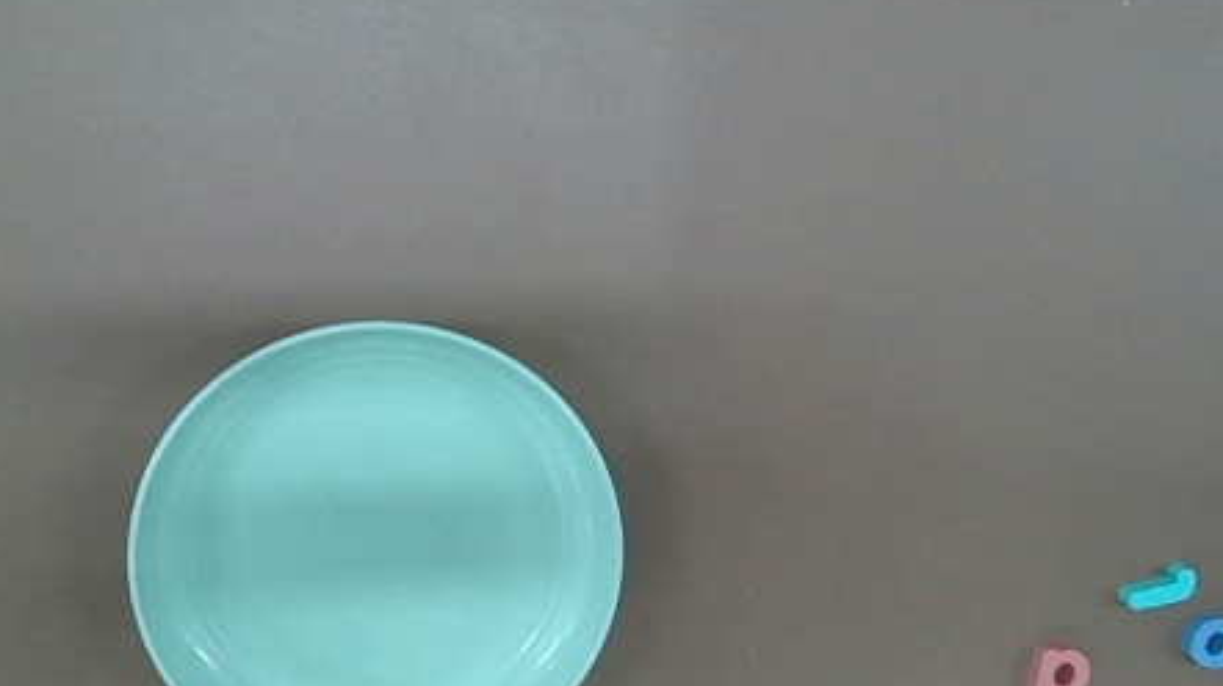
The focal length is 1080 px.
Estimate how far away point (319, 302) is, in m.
0.438
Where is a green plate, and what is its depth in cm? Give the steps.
Position in the image: (377, 521)
Edges: (128, 555), (621, 555)
Apparent size = 621 − 128 = 493 px
True size ≈ 19.7 cm
Distance from the camera = focal length × true size / apparent size = 1080 × 19.7 / 493 = 43.2 cm
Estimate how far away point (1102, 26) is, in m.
0.447
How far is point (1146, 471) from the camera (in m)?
0.481
